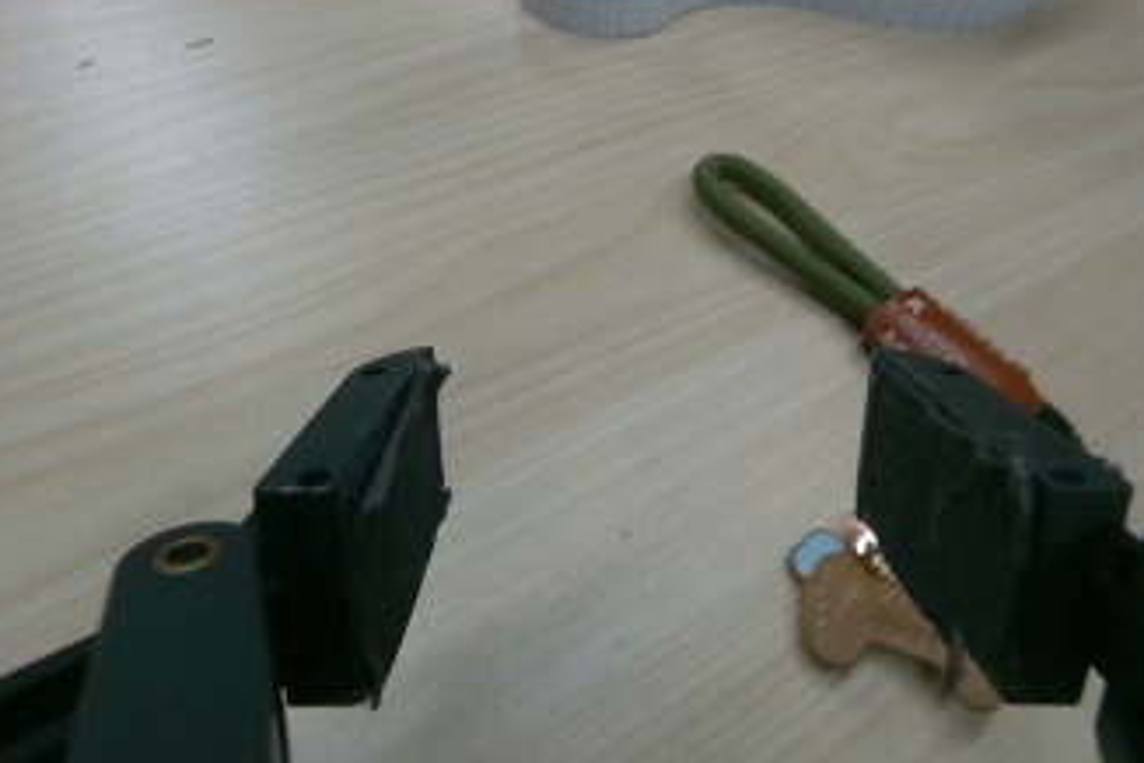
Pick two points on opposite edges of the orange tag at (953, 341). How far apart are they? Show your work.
Physical span ≈ 3.5 cm
Edges: (874, 310), (1024, 369)
Span in pixels = sqrt((1024 - 874)^2 + (369 - 310)^2) = 161 px
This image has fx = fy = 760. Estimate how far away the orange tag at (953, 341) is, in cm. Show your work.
Distance = focal length * physical span / span in pixels = 760 * 3.5 / 161 = 16.5 cm
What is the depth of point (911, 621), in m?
0.137
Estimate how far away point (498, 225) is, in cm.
20.1
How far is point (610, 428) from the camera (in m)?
0.164
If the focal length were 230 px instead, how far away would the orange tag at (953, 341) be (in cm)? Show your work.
Distance = focal length * physical span / span in pixels = 230 * 3.5 / 161 = 5.0 cm
